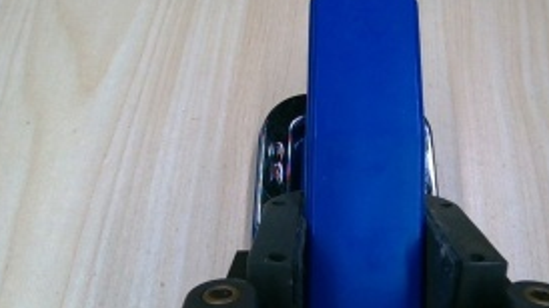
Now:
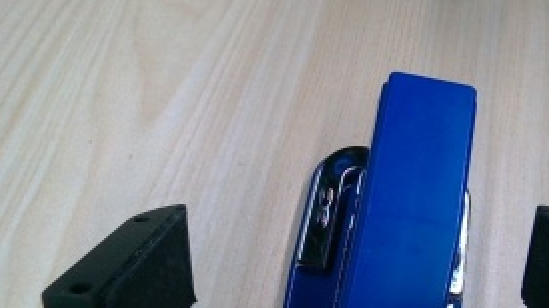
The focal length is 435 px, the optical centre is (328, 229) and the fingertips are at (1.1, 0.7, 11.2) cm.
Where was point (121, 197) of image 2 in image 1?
[71, 173]
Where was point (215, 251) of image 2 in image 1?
[181, 210]
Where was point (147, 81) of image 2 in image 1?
[79, 52]
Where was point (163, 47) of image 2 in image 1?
[91, 16]
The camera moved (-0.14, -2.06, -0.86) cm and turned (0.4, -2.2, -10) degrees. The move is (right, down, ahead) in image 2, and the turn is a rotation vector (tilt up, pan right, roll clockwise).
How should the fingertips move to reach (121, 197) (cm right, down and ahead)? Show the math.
Match in image 1: (71, 173)
Lens distortion: small
Without the rotation = (71, 173) rotated by (-0.4, 2.2, 10) degrees = (106, 136)
Shift in y = 136 − 197 = -61 px
Pixels from centre = 136 − 229 = -93 px
Depth = (focal length × move down − pixels from centre × move ahead) ÷ shift = (435 × (-2.06) − (-93) × (-0.86)) ÷ (-61) = (-896.1 − 79.98) ÷ (-61) = -976.08 ÷ (-61) = 16.0 cm
Right of the camera = (x − centre x) × depth ÷ focal length = (121 − 328) × 16.0 ÷ 435 = -7.6 cm
Down from the camera = (y − centre y) × depth ÷ focal length = (197 − 229) × 16.0 ÷ 435 = -1.2 cm
From the fingertips = (right, down, depth) − fingertips = (-7.6, -1.2, 16.0) − (1.1, 0.7, 11.2) = (-8.7, -1.9, 4.8) cm
Between the fingers? no
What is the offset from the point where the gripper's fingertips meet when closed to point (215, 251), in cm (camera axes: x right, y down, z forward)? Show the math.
Match in image 1: (181, 210)
Lens distortion: small
Without the rotation = (181, 210) rotated by (-0.4, 2.2, 10) degrees = (205, 190)
Shift in y = 190 − 251 = -61 px
Pixels from centre = 190 − 229 = -39 px
Depth = (focal length × move down − pixels from centre × move ahead) ÷ shift = (435 × (-2.06) − (-39) × (-0.86)) ÷ (-61) = (-896.1 − 33.54) ÷ (-61) = -929.64 ÷ (-61) = 15.2 cm
Right of the camera = (x − centre x) × depth ÷ focal length = (215 − 328) × 15.2 ÷ 435 = -3.9 cm
Down from the camera = (y − centre y) × depth ÷ focal length = (251 − 229) × 15.2 ÷ 435 = 0.8 cm
From the fingertips = (right, down, depth) − fingertips = (-3.9, 0.8, 15.2) − (1.1, 0.7, 11.2) = (-5.0, 0.1, 4.0) cm
Between the fingers? no
